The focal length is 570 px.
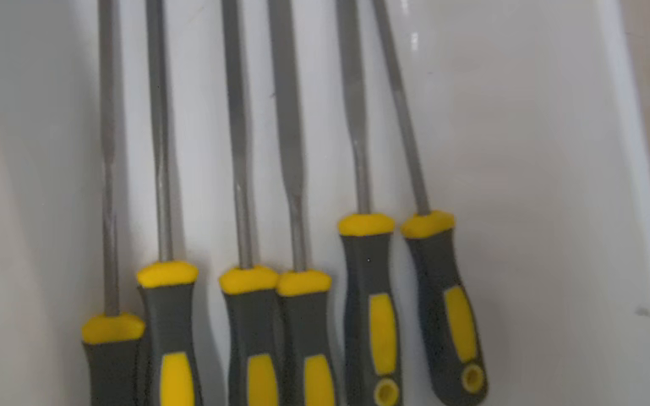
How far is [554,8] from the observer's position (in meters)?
0.155

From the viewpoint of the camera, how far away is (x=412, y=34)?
186 mm

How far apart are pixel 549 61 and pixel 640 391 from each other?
83 millimetres

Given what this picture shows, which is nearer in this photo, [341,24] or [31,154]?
[31,154]

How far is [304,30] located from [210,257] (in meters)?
0.071

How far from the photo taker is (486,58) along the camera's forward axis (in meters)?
0.176

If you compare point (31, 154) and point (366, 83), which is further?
point (366, 83)

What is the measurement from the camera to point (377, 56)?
0.184 m

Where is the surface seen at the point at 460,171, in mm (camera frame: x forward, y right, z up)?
(193, 43, 11)

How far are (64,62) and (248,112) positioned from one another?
2.15 inches

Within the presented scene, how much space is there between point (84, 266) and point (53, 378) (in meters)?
0.027

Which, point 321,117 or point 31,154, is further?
point 321,117

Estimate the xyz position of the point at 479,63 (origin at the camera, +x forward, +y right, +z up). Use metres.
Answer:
(0.179, 0.046, 0.041)

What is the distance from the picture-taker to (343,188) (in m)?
0.183

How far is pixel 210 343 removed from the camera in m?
0.170

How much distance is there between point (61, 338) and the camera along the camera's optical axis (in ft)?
0.498

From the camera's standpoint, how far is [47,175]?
147mm

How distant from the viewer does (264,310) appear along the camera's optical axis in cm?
16.0

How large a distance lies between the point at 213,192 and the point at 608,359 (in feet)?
0.383

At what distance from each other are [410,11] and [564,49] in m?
0.050

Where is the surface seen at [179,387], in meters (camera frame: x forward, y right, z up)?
(0.148, -0.038, -0.043)
